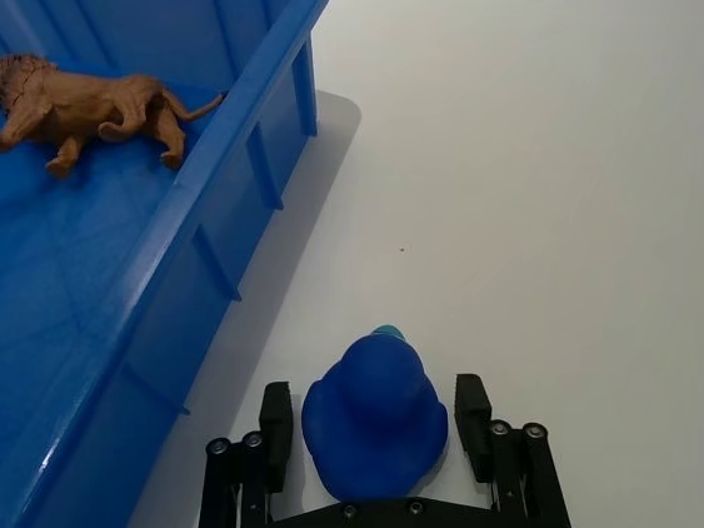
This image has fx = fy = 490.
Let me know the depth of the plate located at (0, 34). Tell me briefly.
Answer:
This photo doesn't show any plate.
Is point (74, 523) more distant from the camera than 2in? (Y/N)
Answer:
Y
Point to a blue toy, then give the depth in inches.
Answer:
(375, 418), 5.5in
